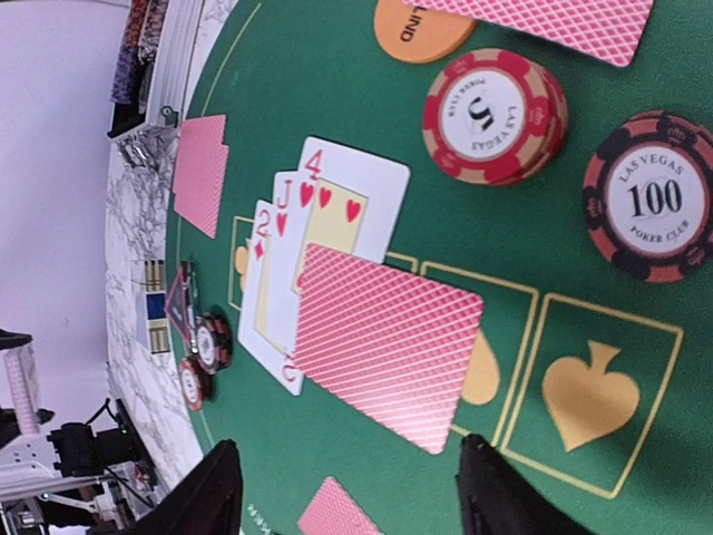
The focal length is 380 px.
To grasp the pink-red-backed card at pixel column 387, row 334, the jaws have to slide right.
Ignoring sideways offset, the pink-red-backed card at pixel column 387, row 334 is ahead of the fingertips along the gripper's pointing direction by 2.3 inches.
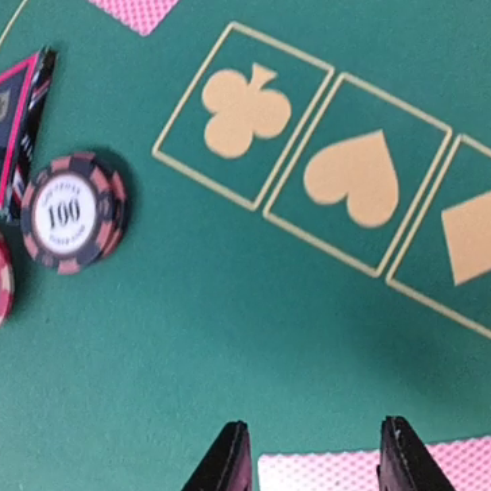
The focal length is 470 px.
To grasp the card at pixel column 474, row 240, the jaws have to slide right.
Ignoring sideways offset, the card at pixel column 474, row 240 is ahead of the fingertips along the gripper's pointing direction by 2.6 inches.
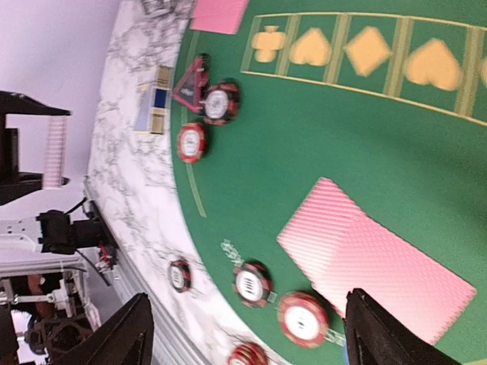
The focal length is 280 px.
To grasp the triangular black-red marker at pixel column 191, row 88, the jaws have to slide left.
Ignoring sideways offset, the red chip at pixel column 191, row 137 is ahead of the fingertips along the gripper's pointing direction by 7.8 inches.
